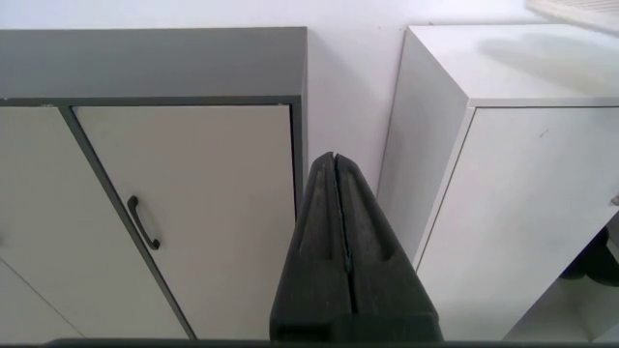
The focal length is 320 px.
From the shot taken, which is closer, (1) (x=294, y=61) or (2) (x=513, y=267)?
(1) (x=294, y=61)

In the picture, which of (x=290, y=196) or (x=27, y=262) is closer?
(x=290, y=196)

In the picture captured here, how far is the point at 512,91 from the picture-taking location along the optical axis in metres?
0.319

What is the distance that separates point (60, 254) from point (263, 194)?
1.199ft

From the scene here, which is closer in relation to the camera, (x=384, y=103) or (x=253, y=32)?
(x=253, y=32)

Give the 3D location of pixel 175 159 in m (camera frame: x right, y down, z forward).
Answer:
(-0.151, -0.020, 0.375)

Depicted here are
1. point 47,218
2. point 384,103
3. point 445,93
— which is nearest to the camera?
point 445,93

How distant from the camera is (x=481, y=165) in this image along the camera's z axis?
36.4cm

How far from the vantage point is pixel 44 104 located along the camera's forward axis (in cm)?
34.1

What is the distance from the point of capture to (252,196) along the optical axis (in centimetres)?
40.7

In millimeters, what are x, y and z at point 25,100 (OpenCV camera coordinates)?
(-292, -81, 339)

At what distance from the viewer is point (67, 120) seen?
34.8 centimetres

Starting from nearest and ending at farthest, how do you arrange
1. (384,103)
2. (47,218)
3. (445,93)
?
1. (445,93)
2. (47,218)
3. (384,103)

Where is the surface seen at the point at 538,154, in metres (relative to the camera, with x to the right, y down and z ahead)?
(0.255, -0.026, 0.353)

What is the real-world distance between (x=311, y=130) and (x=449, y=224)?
328 mm

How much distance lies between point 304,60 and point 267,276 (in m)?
0.335

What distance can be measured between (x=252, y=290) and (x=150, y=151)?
0.302 metres

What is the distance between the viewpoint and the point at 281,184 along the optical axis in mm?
391

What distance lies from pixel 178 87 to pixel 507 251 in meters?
0.490

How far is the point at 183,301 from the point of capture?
589 millimetres

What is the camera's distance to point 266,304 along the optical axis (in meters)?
0.584

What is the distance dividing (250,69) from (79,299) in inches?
21.60

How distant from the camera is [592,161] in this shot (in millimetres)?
359
